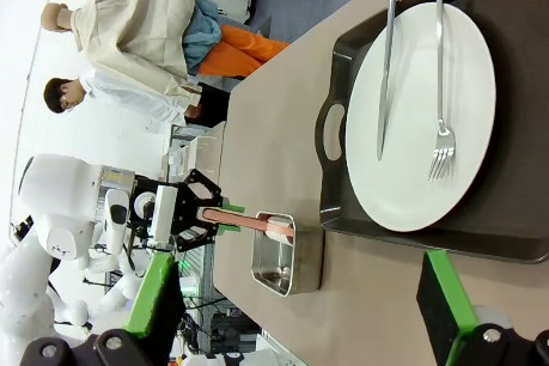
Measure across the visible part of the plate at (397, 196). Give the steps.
True span ~ 21.1 cm
Edge pixels: (396, 229), (436, 43)
Apparent span = sqrt((436 - 396)**2 + (229 - 43)**2) = 190 px
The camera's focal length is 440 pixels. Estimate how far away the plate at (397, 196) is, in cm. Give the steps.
Depth = focal length * true span / apparent span = 440 * 21.1 / 190 = 48.9 cm
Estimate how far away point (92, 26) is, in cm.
179.2
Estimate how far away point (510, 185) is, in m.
0.368
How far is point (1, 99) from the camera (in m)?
3.865
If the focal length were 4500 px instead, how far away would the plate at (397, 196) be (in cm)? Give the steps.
Depth = focal length * true span / apparent span = 4500 * 21.1 / 190 = 499.7 cm
